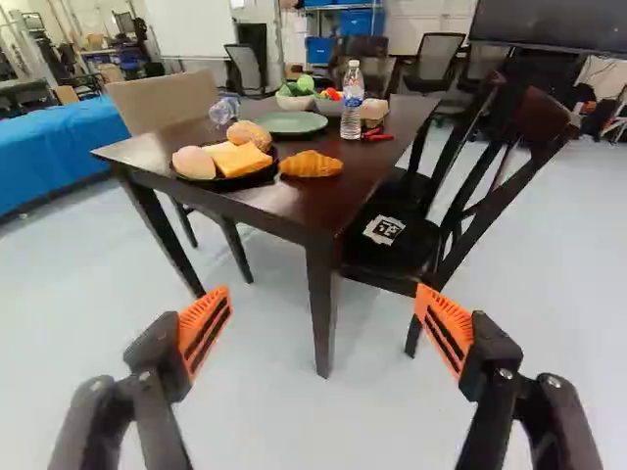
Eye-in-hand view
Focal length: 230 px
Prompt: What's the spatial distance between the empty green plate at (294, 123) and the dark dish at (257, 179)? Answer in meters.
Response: roughly 0.430 m

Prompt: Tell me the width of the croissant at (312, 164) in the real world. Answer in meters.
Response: roughly 0.060 m

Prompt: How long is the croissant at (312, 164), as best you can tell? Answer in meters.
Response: roughly 0.142 m

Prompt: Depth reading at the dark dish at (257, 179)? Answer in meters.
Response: roughly 0.515 m

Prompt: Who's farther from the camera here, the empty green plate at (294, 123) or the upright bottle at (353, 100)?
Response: the empty green plate

